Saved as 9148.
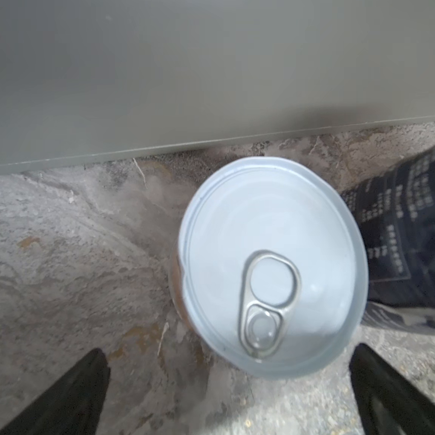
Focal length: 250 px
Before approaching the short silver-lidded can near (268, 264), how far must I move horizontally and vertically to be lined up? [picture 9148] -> right by 1.6 centimetres, then up by 3.1 centimetres
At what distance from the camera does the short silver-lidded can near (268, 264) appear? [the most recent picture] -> 9.3 centimetres
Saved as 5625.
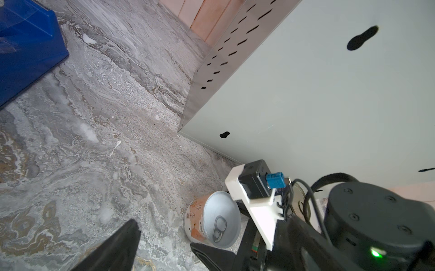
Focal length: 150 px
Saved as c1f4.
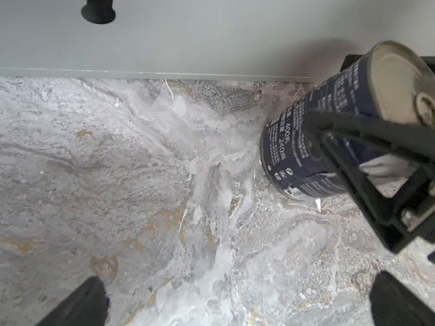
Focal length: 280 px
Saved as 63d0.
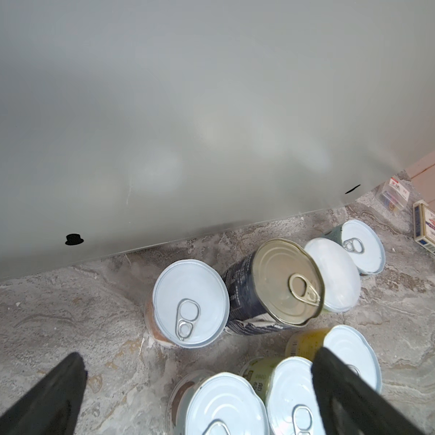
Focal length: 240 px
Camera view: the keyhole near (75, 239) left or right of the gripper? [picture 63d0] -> left
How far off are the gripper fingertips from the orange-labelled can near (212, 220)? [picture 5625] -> 14.5 centimetres
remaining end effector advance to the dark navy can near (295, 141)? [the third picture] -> 10.7 centimetres
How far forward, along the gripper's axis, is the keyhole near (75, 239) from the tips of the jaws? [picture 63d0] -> 12.3 centimetres
